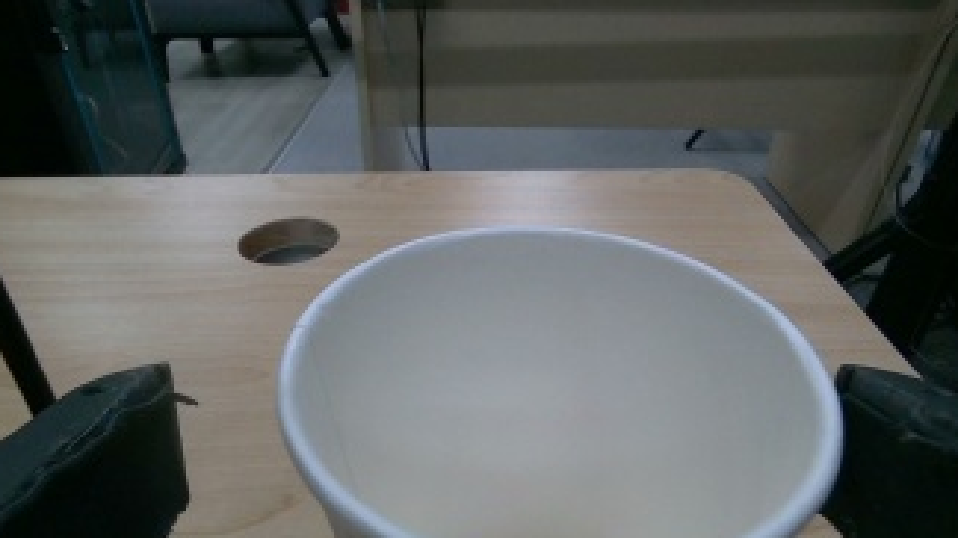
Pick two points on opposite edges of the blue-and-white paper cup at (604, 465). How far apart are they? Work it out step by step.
True size ≈ 5.9 cm
Edge pixels: (297, 465), (838, 465)
Size in the image = 838 − 297 = 541 px
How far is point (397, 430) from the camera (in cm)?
13.3
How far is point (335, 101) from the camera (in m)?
2.694
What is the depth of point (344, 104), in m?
2.666
